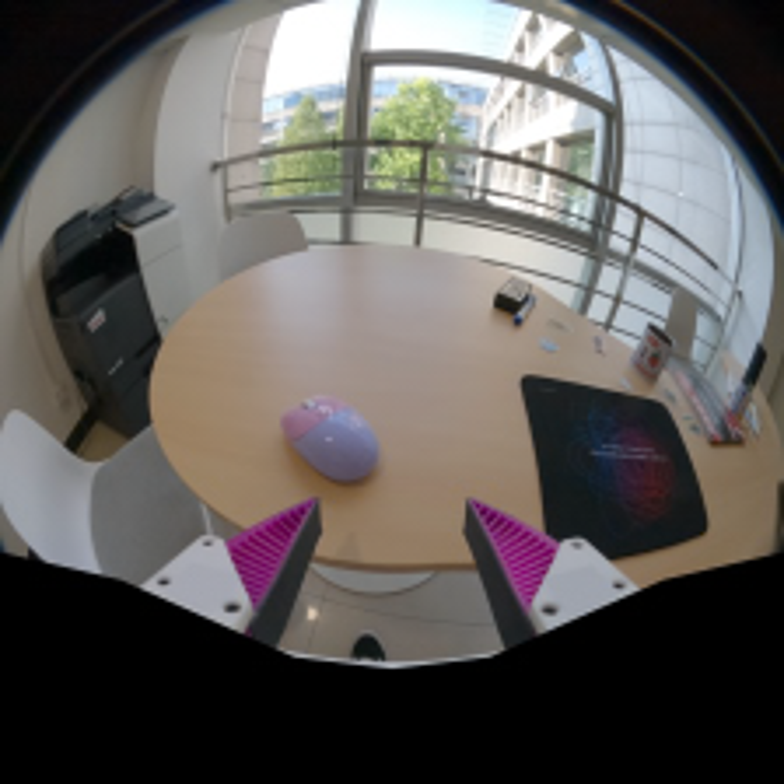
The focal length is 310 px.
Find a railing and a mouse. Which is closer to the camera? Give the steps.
Railing: at (568, 215), depth ≈ 128.6 cm
Mouse: at (334, 439), depth ≈ 24.4 cm
Compare the depths: 24.4 < 128.6
Closer: mouse
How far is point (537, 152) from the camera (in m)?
1.109
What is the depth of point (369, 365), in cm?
37.6
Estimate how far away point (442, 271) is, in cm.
65.2
